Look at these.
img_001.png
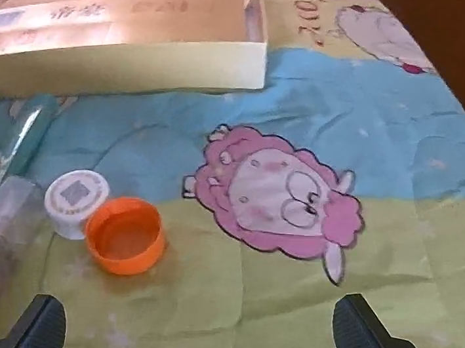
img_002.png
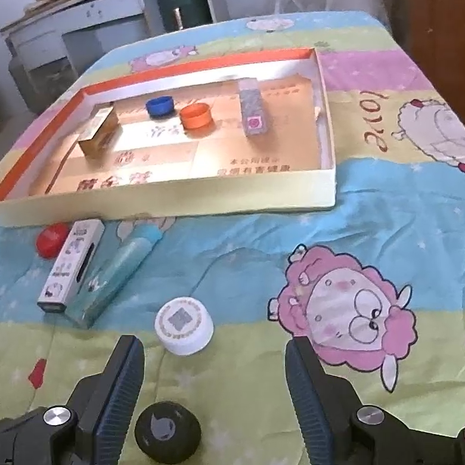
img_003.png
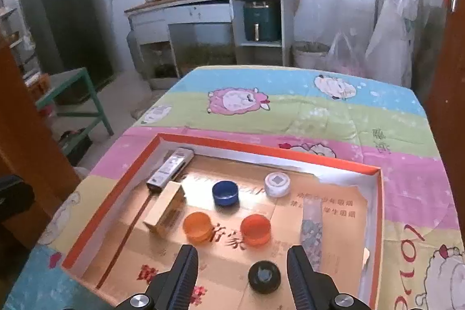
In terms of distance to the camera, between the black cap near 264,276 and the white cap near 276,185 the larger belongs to the white cap.
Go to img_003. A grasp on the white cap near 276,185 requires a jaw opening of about 29 mm.
